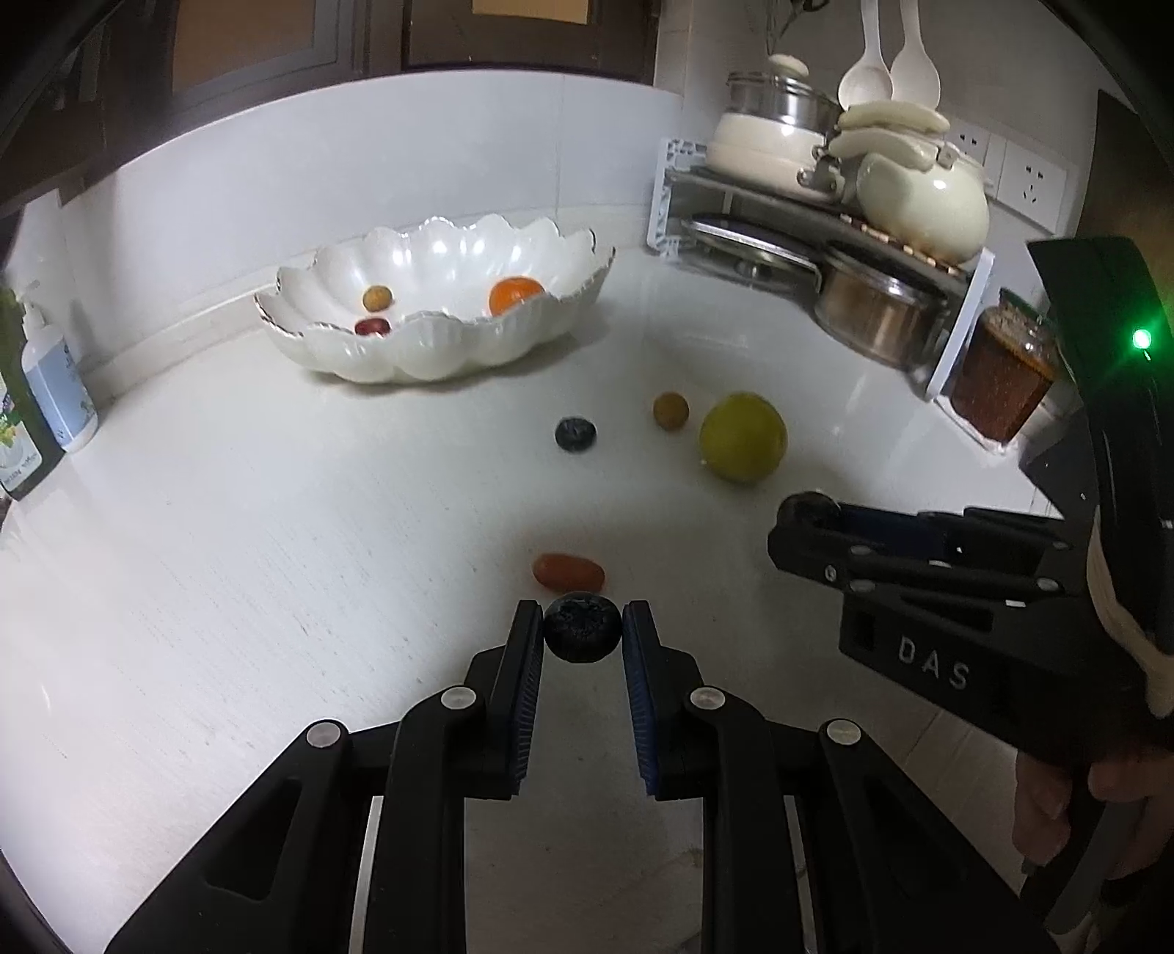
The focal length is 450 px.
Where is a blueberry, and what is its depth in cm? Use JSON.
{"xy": [580, 624], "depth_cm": 11.7}
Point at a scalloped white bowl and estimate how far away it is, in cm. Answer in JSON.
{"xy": [442, 269], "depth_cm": 39.8}
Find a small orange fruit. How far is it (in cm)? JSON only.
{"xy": [507, 293], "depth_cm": 32.0}
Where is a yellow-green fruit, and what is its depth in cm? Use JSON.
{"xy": [743, 432], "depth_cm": 21.5}
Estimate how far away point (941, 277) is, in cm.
27.1
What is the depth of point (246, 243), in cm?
31.2
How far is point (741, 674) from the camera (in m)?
0.165
